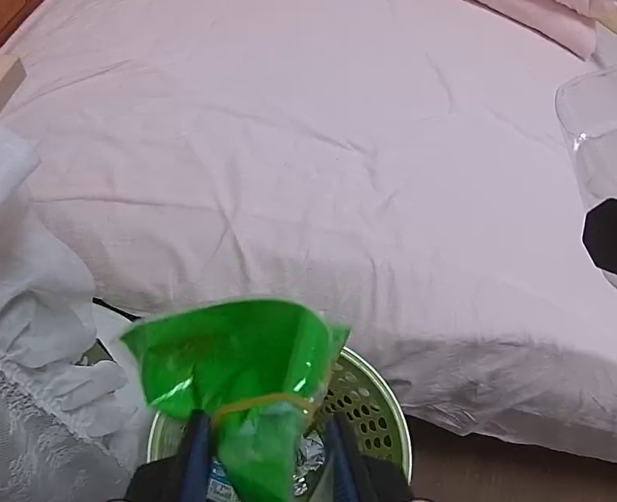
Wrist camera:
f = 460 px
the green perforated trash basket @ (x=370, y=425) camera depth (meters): 0.496
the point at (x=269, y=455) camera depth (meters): 0.094
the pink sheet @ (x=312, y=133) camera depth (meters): 0.626
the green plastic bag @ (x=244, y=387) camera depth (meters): 0.110
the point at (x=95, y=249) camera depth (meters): 0.510
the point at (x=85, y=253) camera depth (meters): 0.508
